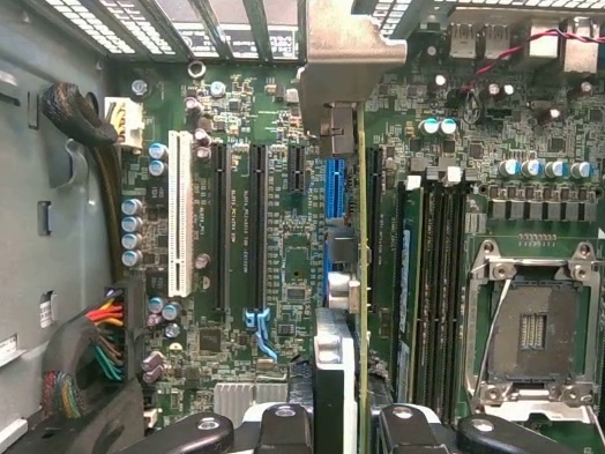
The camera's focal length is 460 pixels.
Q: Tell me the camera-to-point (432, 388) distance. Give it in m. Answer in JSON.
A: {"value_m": 0.252}
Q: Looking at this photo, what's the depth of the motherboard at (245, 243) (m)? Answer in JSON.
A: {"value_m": 0.248}
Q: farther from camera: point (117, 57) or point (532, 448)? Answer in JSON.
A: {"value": "point (117, 57)"}
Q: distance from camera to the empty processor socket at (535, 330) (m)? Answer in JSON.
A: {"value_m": 0.251}
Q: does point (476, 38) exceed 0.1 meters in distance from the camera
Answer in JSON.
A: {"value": true}
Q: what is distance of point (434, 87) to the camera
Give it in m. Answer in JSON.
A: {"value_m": 0.244}
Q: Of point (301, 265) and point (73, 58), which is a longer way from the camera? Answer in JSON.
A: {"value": "point (301, 265)"}
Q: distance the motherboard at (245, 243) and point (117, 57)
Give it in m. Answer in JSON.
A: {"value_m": 0.116}
